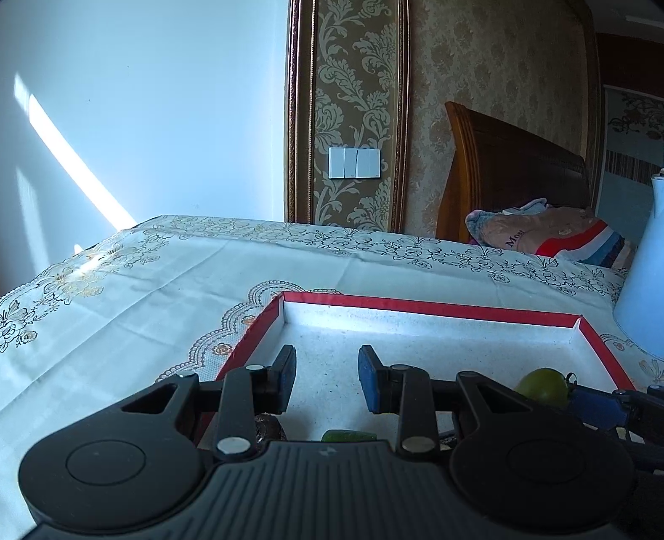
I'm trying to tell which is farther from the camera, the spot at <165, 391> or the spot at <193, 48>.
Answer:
spot at <193, 48>
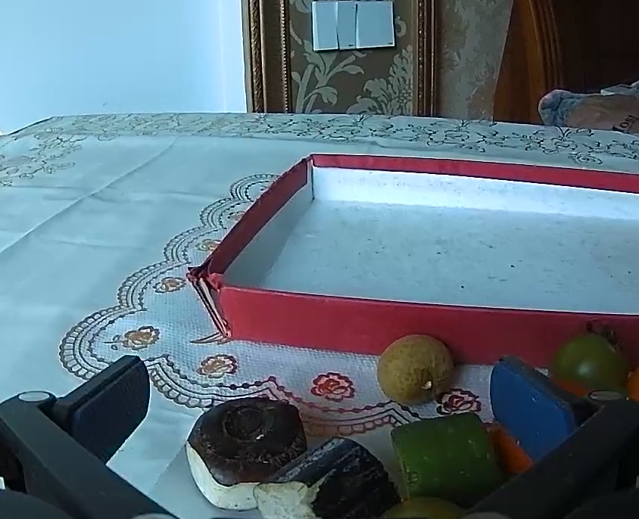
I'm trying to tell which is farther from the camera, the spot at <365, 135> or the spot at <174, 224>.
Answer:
spot at <365, 135>
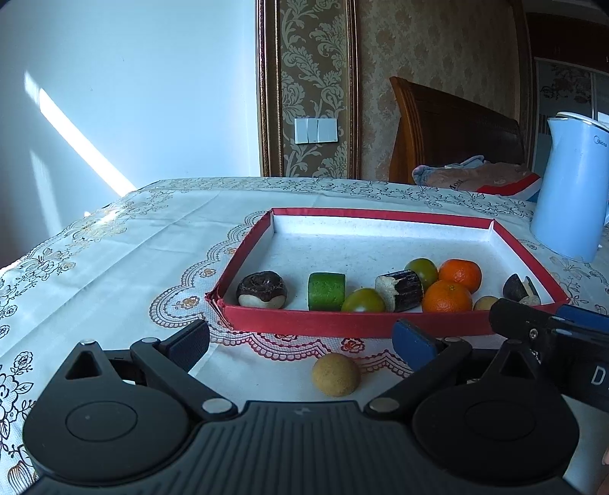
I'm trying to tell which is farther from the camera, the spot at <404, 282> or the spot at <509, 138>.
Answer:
spot at <509, 138>
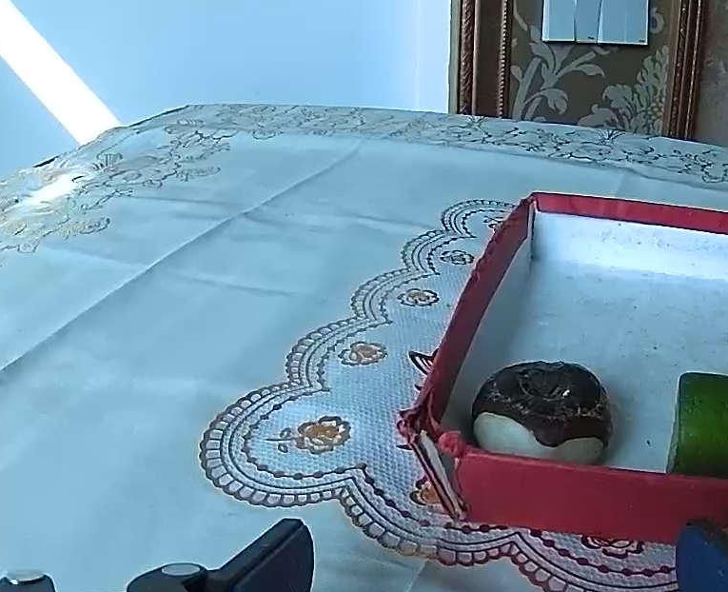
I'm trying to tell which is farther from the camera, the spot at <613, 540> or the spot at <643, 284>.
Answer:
spot at <643, 284>
